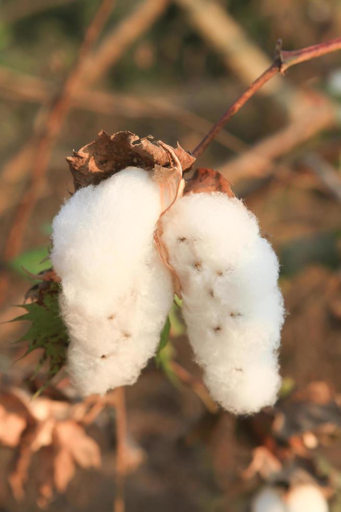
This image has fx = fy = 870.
Find the depth of the brown stem seen at x=236, y=107. I need it in cm.
Approx. 22 centimeters
What is the Euclidean distance between the dry brown leaf seen at x=119, y=156 and the green leaf seen at x=46, y=330? I need it in cm.
Approx. 5 centimeters
What is the depth value of the dry brown leaf seen at x=119, y=156? I need it in cm.
Approx. 21 centimeters
